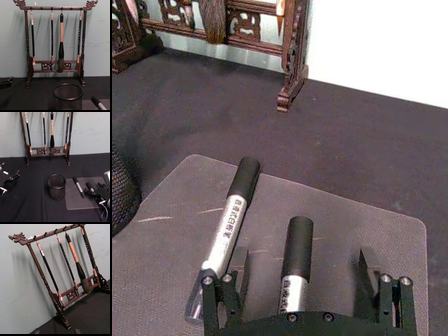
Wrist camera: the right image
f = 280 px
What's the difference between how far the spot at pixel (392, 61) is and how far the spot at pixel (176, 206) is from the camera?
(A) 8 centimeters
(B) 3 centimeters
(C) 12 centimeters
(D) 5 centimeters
(C) 12 centimeters
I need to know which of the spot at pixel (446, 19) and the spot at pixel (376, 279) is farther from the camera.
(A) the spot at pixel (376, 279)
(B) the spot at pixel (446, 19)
(B) the spot at pixel (446, 19)
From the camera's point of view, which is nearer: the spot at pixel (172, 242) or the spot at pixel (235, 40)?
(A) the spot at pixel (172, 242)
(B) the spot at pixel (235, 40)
(A) the spot at pixel (172, 242)
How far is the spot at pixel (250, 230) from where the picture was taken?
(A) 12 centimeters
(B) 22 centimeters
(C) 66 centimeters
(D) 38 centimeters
(B) 22 centimeters
